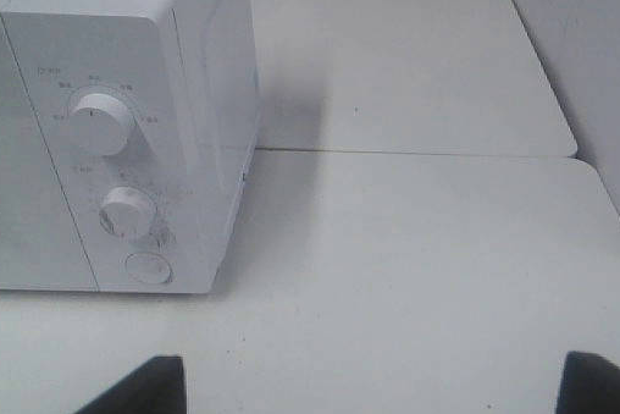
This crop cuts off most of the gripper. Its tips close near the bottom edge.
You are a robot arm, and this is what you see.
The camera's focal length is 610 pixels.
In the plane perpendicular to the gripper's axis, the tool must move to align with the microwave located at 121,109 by 15.5 cm to the left and 0.9 cm up.
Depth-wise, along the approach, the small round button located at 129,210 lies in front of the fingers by 31.6 cm.
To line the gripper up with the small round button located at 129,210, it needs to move 16.6 cm to the left.
